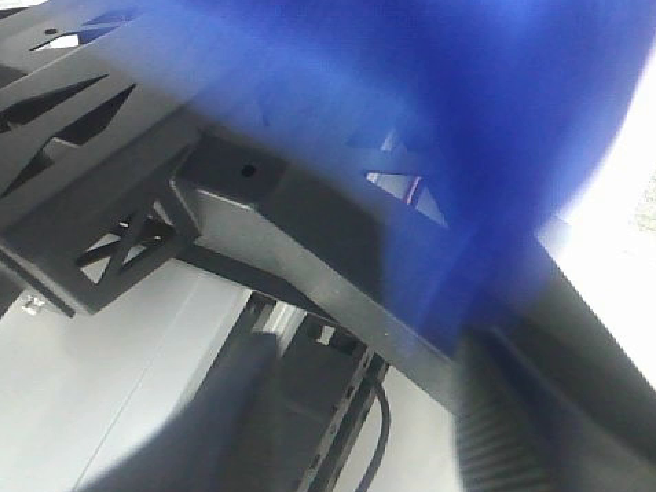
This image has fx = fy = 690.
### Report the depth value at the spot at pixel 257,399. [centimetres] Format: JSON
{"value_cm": 10.4}

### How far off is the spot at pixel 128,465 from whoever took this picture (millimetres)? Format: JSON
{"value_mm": 80}

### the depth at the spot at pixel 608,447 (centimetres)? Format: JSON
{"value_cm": 8.2}

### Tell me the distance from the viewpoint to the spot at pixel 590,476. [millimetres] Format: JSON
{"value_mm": 75}

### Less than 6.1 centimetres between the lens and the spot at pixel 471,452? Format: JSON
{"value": false}

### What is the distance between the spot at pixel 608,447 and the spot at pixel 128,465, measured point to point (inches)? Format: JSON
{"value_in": 2.2}

